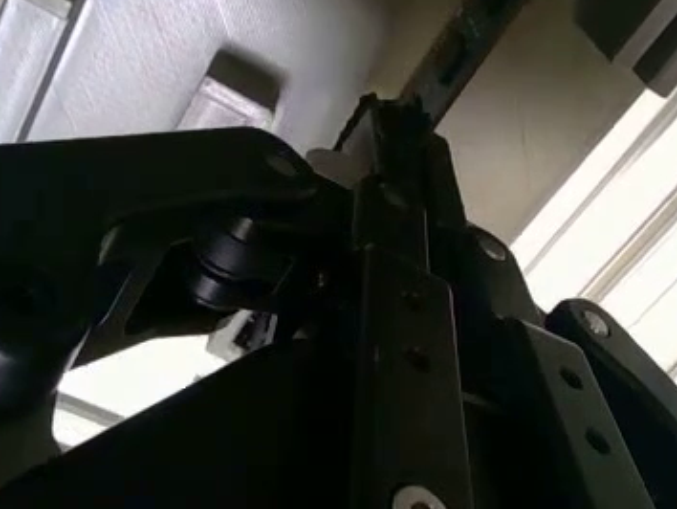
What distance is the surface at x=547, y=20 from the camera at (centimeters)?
16.1cm.
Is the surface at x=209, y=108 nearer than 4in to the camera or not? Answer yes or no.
No.
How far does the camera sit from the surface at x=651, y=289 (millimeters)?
214mm.
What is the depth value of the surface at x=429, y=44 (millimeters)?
164mm.
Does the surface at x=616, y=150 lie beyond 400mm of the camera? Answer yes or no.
No.
